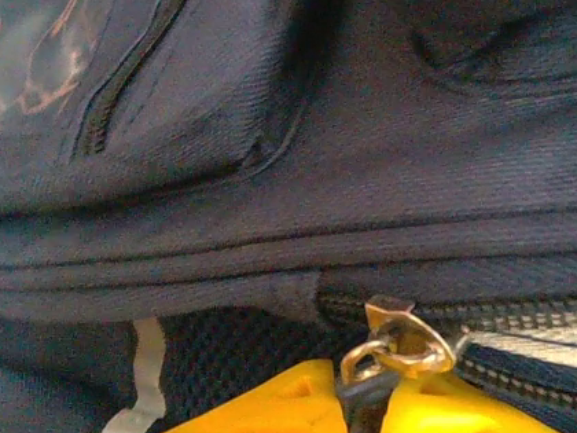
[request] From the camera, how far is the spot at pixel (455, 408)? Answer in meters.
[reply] Roughly 0.07 m.
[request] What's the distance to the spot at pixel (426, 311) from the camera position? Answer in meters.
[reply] Close to 0.08 m.
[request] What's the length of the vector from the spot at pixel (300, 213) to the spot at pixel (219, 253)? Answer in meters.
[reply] About 0.02 m apart.
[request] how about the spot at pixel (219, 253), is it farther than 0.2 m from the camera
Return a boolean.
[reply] false
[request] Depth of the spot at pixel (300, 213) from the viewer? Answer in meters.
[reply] About 0.09 m.
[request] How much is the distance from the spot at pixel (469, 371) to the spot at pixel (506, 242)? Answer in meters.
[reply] Best guess: 0.02 m.
